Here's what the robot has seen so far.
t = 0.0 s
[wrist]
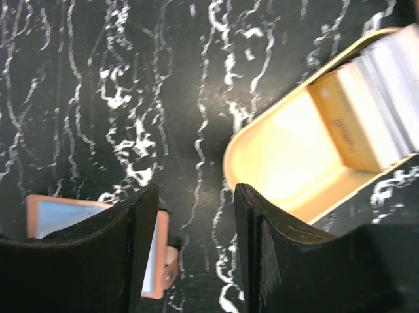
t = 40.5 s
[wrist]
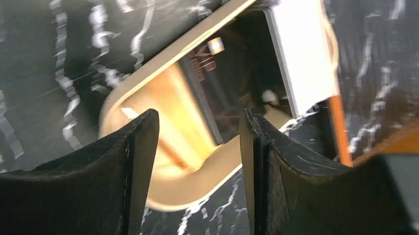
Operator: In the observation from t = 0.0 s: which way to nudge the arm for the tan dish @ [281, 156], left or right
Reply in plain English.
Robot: Confirmed: right.
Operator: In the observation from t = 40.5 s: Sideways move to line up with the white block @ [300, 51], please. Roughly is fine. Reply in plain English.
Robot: Close to 7 cm right.
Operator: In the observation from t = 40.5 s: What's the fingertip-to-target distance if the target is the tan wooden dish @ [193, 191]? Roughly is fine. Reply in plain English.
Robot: 9 cm in a straight line.
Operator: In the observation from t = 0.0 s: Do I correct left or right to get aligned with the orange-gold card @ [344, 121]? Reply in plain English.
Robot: Right, judging by the image.
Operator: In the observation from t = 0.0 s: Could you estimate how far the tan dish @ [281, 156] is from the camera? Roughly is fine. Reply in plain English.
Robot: I'd say 25 cm.
